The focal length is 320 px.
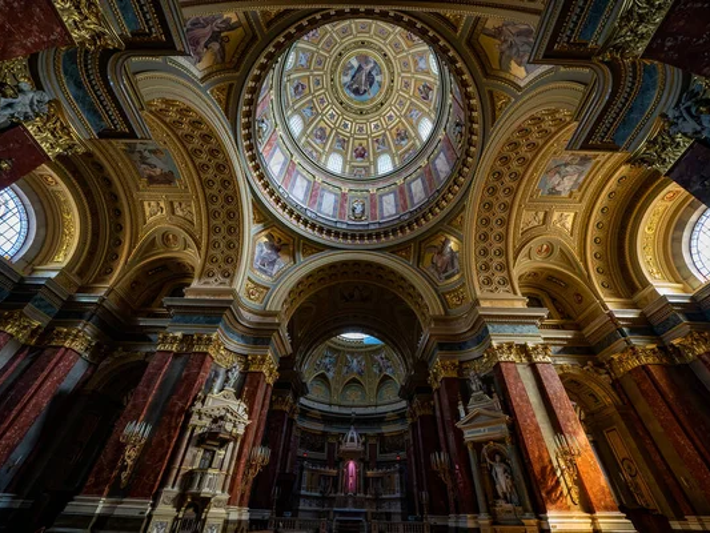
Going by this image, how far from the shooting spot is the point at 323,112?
20796 mm

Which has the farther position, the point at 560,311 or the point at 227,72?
the point at 560,311

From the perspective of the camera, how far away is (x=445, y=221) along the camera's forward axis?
14893 mm

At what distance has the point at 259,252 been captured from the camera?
49.2ft

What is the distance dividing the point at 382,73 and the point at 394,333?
17.1 metres

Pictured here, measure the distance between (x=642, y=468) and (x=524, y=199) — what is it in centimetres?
1042

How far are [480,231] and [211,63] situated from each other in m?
11.8

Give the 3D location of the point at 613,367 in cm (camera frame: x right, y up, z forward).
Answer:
(990, -384, 1197)

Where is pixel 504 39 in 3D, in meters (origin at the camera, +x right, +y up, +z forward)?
(4.48, 6.81, 9.42)

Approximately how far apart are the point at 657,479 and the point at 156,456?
15.6 metres

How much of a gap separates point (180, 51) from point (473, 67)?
906cm

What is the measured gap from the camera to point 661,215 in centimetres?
1251

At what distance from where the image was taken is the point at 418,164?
18.2 m

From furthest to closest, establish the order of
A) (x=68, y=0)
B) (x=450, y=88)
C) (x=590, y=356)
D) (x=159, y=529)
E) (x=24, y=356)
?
(x=450, y=88), (x=590, y=356), (x=24, y=356), (x=159, y=529), (x=68, y=0)

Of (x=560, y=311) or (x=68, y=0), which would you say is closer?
(x=68, y=0)

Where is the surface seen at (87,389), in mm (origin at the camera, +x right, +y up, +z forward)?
(-9707, -4468, 11667)

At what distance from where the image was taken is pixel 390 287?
1697cm

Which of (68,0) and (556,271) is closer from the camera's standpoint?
(68,0)

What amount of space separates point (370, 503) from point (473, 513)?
50.2ft

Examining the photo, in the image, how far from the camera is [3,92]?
507cm

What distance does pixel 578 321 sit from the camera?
1413 centimetres

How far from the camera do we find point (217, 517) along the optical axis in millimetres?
9327

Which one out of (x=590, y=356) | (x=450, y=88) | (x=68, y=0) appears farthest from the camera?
(x=450, y=88)
